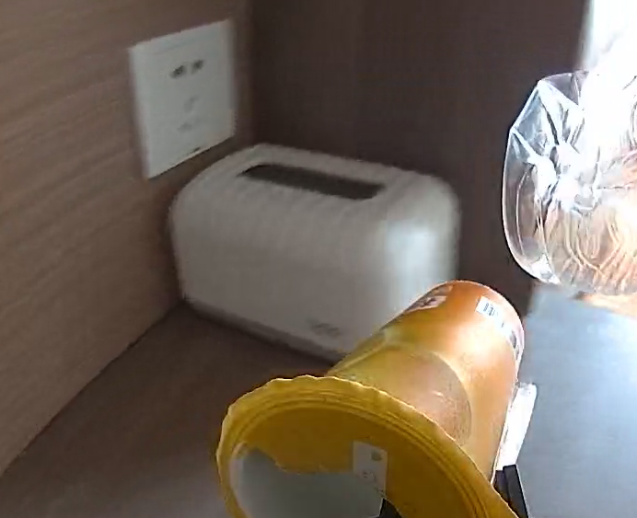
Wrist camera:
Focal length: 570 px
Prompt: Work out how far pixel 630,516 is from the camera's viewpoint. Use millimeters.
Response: 230 mm.

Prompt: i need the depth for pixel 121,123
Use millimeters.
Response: 312 mm.

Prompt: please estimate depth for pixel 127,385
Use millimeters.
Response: 334 mm.

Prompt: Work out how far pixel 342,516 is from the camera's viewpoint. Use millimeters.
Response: 95 mm.

